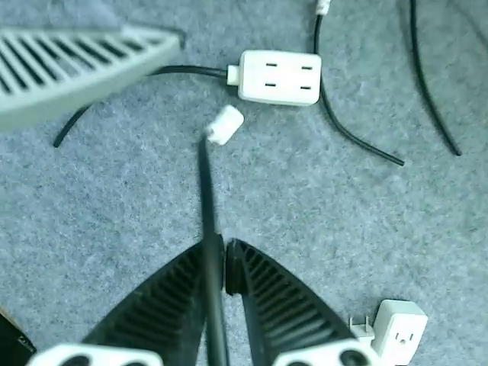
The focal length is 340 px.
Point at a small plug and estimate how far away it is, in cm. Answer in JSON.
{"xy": [226, 124], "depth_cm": 21.7}
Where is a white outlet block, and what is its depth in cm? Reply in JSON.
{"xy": [279, 77], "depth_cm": 20.7}
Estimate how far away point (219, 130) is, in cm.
21.9
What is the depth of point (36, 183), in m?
0.225
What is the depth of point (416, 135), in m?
0.246
